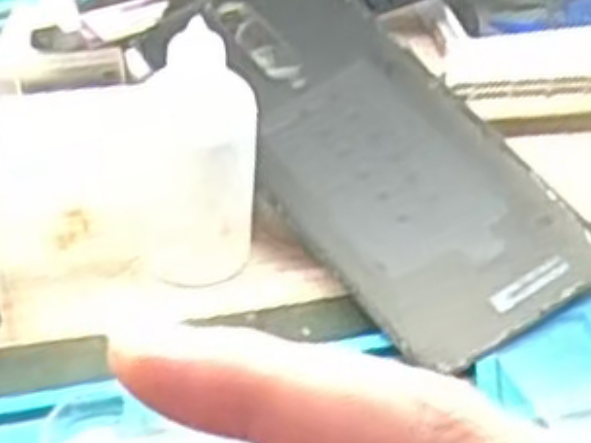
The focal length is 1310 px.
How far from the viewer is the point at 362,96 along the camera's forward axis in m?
0.425

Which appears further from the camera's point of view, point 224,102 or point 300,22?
point 300,22

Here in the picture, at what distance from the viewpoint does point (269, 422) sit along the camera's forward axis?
0.554 ft

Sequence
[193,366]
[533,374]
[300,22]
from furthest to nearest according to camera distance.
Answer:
[300,22] > [533,374] > [193,366]

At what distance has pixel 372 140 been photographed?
41.5 cm

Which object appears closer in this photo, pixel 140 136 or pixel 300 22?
pixel 140 136

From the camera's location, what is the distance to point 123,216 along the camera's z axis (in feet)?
1.260

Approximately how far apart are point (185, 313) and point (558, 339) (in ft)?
0.360

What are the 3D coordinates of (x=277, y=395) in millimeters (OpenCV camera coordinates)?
(-2, 22, 167)

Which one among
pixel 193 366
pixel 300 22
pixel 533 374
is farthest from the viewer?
pixel 300 22

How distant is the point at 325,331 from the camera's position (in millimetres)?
384

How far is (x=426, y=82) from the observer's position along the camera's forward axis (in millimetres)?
427

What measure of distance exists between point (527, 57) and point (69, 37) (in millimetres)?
170

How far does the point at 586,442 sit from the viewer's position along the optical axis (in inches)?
13.91

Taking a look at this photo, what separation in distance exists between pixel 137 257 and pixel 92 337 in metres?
0.027

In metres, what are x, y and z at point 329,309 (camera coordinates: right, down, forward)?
(0.010, 0.026, 0.386)

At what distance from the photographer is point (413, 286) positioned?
1.256ft

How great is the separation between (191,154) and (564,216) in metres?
0.114

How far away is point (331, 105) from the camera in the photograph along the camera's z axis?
16.68 inches

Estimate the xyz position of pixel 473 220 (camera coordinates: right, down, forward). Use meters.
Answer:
(0.054, 0.000, 0.399)

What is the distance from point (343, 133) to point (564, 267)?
81 mm

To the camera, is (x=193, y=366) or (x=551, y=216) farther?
(x=551, y=216)

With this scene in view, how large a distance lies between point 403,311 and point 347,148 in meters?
0.062
